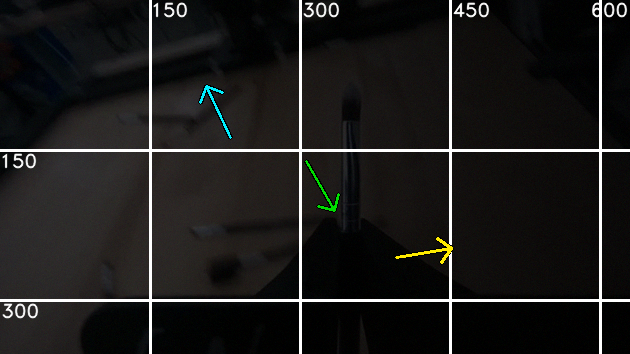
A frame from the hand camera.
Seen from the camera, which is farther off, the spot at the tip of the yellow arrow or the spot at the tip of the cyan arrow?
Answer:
the spot at the tip of the cyan arrow
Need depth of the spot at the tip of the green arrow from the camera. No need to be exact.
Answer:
approximately 0.28 m
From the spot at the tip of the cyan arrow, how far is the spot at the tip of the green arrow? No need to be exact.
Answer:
approximately 0.34 m
